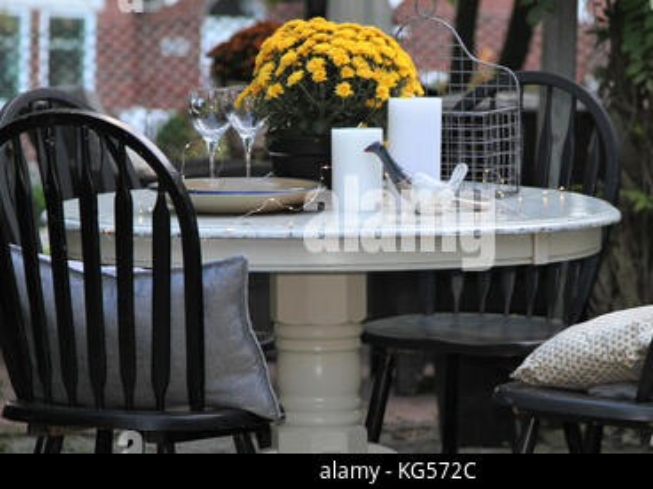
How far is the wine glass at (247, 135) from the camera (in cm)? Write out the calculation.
Opposite edges: (238, 84), (248, 177)
Real size ~ 17.5 cm
Size in the image = sqrt((248 - 238)**2 + (177 - 84)**2) = 94 px
Focal length ~ 2540 px
Depth = focal length * real size / size in the image = 2540 * 17.5 / 94 = 472.9 cm
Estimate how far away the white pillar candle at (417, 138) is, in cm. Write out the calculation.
Opposite edges: (414, 97), (414, 173)
Real size ~ 13.7 cm
Size in the image = 173 - 97 = 76 px
Depth = focal length * real size / size in the image = 2540 * 13.7 / 76 = 457.9 cm
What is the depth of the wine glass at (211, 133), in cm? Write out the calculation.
Opposite edges: (206, 89), (214, 177)
Real size ~ 16.5 cm
Size in the image = sqrt((214 - 206)**2 + (177 - 89)**2) = 88 px
Depth = focal length * real size / size in the image = 2540 * 16.5 / 88 = 476.2 cm
